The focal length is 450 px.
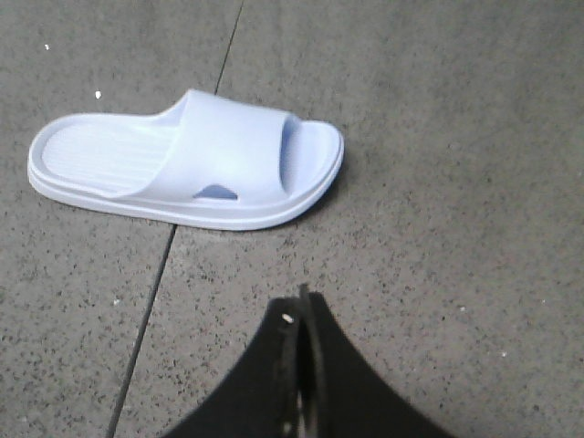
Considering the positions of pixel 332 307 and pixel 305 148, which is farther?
pixel 305 148

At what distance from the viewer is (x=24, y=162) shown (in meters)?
0.371

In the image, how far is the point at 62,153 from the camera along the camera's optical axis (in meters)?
0.343

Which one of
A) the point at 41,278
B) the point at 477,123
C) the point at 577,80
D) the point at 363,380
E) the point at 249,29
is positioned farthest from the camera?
the point at 249,29

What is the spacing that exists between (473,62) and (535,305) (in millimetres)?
264

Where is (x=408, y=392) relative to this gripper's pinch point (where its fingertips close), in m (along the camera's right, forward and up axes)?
(0.065, 0.142, -0.073)

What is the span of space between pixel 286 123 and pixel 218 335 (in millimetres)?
162

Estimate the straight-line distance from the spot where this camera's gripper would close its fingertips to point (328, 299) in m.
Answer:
0.181

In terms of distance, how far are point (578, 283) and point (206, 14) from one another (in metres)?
0.450

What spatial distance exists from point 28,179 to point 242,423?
1.183 ft

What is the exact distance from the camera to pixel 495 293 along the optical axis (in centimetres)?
29.7

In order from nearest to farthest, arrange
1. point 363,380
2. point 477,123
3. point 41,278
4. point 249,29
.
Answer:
point 363,380
point 41,278
point 477,123
point 249,29

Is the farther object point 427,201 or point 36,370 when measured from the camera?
point 427,201

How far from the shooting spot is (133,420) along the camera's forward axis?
251 mm

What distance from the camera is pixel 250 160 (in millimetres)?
312

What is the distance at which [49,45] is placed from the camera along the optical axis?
0.480 meters

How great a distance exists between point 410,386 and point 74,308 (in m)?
0.214

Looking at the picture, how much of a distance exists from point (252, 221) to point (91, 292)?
0.379 ft

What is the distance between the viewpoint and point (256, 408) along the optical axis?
68mm

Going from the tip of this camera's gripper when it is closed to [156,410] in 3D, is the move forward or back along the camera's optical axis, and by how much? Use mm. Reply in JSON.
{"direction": "forward", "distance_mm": 138}

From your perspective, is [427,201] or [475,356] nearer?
[475,356]

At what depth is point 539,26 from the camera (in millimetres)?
495

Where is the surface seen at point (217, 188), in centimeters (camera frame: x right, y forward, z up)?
(-4.9, 31.1, 1.4)

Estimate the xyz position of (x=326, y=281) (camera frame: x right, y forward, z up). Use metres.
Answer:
(0.025, 0.302, -0.049)

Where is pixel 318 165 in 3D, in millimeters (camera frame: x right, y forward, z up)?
(21, 333, 32)

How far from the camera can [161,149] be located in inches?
13.72

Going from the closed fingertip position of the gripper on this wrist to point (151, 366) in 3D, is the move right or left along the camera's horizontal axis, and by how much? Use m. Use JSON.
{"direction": "left", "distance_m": 0.084}
